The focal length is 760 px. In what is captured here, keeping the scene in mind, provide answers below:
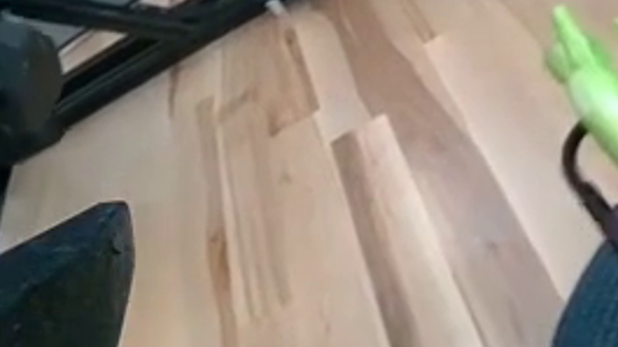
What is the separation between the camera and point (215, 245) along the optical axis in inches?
20.14

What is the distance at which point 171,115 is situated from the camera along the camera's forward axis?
0.650m

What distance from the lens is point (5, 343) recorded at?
0.246ft

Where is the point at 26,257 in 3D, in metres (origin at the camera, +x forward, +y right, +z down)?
(0.087, -0.031, 0.009)

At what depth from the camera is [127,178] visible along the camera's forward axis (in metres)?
0.624

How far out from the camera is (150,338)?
0.486 metres

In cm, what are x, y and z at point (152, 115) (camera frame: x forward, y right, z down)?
(66.7, -13.6, -5.3)

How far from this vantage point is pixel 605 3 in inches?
18.39

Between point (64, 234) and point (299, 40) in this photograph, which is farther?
point (299, 40)

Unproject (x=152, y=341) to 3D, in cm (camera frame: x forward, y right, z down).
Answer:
(48.5, -9.6, 10.3)

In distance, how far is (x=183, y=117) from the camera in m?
0.638

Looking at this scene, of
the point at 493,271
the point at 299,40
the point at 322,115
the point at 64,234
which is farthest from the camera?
the point at 299,40

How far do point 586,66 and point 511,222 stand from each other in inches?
6.73

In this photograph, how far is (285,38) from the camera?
63.5 centimetres

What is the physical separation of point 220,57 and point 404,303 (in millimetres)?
346

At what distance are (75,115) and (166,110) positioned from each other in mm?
122

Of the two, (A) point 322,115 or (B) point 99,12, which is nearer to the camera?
(A) point 322,115

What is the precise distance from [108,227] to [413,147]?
0.388 meters

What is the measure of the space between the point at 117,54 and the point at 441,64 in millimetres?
363

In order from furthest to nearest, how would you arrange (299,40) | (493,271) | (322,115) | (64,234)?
(299,40) > (322,115) > (493,271) > (64,234)

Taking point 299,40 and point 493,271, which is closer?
point 493,271

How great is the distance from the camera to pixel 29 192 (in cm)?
68.9

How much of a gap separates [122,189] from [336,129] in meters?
0.194
